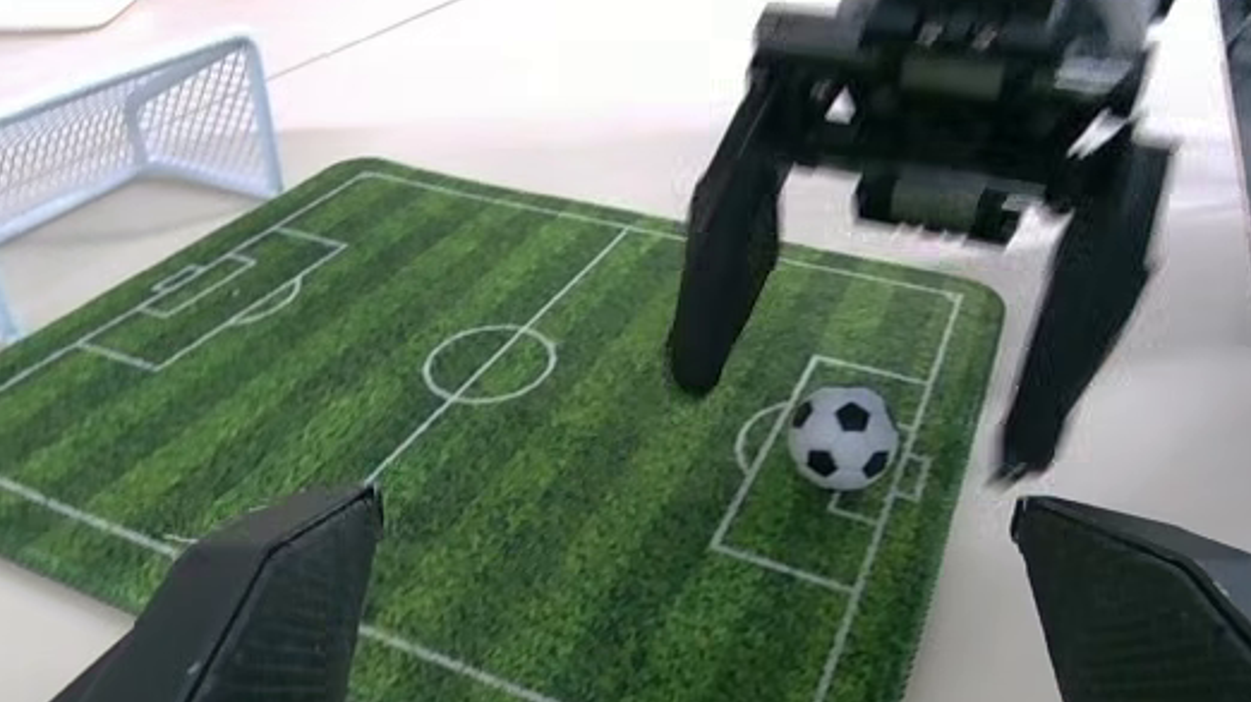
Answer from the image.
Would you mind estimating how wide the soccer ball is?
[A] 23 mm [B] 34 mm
[A] 23 mm
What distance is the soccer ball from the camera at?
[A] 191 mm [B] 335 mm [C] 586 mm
[A] 191 mm
